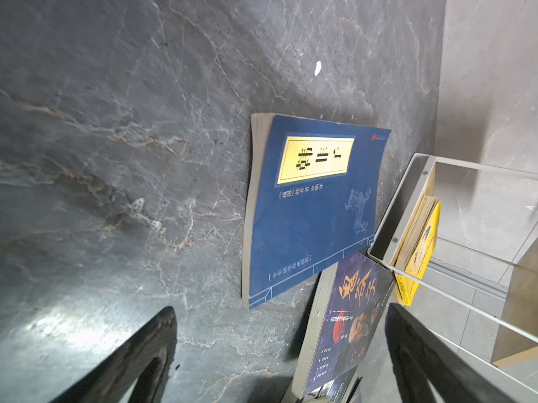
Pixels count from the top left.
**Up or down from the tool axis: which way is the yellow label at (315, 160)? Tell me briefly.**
It's up.

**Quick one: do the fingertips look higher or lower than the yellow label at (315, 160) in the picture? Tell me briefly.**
In the picture, the fingertips appear lower than the yellow label at (315, 160).

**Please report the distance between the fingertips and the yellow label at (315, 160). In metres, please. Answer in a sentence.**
The gap from the gripper tips to the yellow label at (315, 160) is around 0.11 m.

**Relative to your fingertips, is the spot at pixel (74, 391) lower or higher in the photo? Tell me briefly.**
The spot at pixel (74, 391) is lower in the photo.

